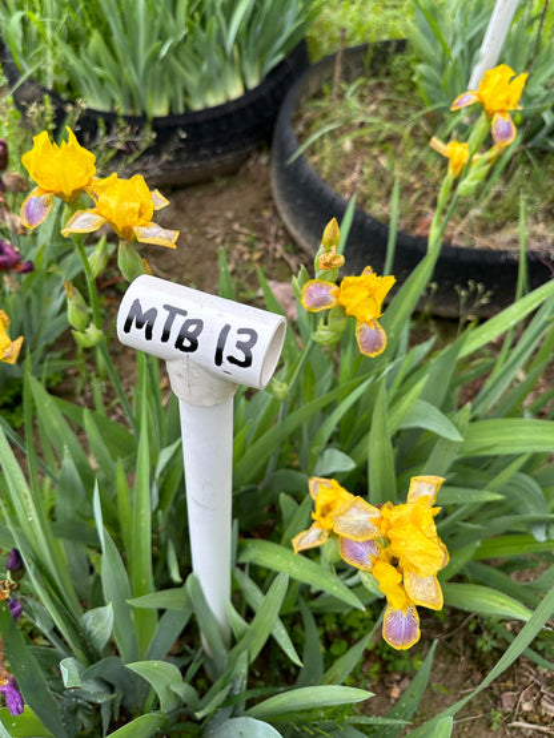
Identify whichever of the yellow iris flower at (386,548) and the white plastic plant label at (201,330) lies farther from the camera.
The yellow iris flower lies farther out.
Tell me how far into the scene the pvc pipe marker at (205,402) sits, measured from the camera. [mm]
That's 416 millimetres.
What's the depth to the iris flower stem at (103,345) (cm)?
Approximately 57.4 centimetres.
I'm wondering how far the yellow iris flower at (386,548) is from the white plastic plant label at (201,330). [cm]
Roughly 14.4 centimetres.
